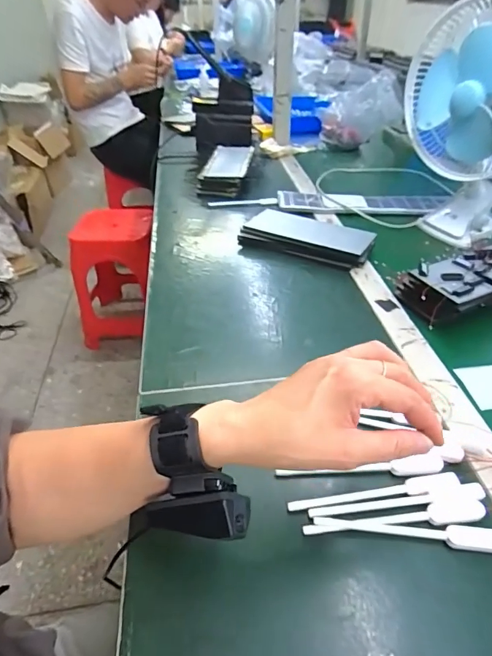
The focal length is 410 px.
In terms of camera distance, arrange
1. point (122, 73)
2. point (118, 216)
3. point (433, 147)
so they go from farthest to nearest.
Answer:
1. point (122, 73)
2. point (118, 216)
3. point (433, 147)

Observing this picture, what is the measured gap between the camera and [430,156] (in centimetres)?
69.2

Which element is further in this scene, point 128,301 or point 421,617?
point 128,301

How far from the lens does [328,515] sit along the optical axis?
320mm

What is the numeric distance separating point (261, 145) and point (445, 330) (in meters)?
0.736

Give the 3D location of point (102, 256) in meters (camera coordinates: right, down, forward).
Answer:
(-0.481, -0.235, 1.442)

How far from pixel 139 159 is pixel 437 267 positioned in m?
1.459

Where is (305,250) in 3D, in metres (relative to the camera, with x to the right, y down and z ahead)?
(0.094, -0.118, 0.649)

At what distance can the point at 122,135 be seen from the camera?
1.748m

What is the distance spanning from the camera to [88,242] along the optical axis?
1.393 m

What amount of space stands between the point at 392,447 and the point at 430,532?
0.350ft

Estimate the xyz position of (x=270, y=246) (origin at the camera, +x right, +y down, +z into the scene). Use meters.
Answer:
(0.040, -0.126, 0.670)

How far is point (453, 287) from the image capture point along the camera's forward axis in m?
0.494

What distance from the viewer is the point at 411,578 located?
0.278m

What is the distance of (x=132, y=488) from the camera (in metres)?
0.288

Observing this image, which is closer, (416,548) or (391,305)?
(416,548)

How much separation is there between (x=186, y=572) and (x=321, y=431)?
15.6 centimetres

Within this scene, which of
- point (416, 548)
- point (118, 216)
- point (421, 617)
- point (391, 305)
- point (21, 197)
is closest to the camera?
point (421, 617)

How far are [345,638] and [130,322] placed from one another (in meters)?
1.438

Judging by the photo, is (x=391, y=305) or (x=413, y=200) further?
(x=413, y=200)

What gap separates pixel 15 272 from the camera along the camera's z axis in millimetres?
1920

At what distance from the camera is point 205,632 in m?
0.263

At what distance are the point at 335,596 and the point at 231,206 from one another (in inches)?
27.07
